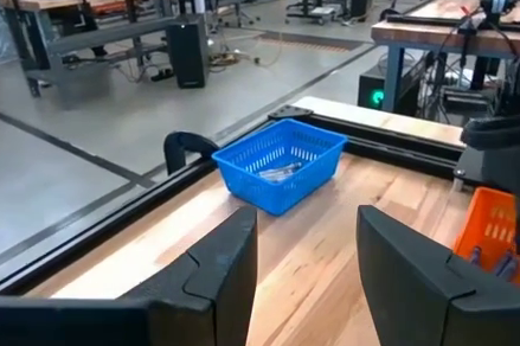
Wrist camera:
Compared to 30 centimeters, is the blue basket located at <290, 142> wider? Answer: No
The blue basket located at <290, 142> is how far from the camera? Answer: The blue basket located at <290, 142> sits about 58.6 centimeters away.
